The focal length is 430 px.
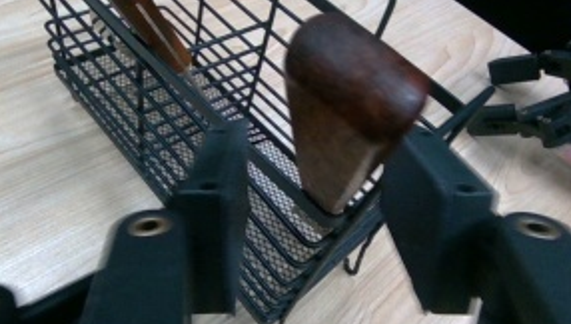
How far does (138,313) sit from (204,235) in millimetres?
23

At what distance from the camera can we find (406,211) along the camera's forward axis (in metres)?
0.09

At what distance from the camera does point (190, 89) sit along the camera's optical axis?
0.471 feet

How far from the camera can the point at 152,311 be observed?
0.06m

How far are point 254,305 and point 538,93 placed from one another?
35.1cm

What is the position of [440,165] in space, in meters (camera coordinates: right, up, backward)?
(0.030, 0.000, -0.084)

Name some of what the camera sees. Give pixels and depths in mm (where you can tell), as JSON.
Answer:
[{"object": "wooden handle", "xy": [350, 107]}, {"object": "rack", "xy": [200, 105], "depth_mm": 141}]

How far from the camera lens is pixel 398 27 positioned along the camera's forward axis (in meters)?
0.42

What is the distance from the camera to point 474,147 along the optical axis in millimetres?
343

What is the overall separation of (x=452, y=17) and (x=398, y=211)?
42.3 cm

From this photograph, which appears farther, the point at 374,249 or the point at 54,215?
the point at 374,249

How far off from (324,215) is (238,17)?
0.975 ft

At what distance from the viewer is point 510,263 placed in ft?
0.22

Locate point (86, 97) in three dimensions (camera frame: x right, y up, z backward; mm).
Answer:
(-124, 41, -266)

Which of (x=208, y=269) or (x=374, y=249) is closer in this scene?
(x=208, y=269)

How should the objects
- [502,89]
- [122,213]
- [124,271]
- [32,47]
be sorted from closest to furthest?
[124,271] < [122,213] < [32,47] < [502,89]

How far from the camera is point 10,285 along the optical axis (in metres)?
0.21

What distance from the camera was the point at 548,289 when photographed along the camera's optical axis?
0.06m
